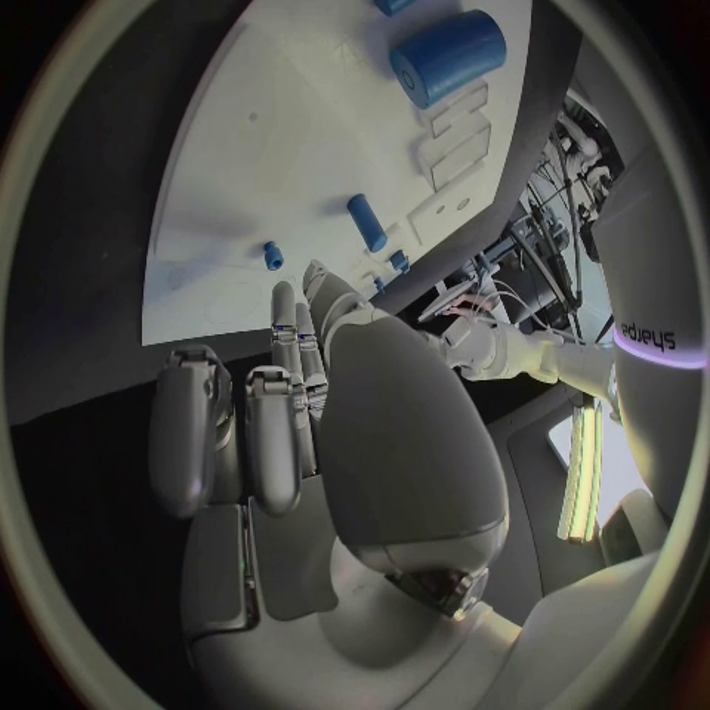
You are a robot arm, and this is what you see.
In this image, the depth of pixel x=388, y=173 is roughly 14.4 cm.
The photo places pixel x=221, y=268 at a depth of 13.7 cm.
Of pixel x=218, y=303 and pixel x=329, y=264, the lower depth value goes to pixel x=218, y=303.
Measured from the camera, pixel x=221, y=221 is 10.0 cm away.
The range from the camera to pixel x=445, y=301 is 159.6 cm.
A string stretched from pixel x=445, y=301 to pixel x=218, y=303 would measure 174.8 cm.
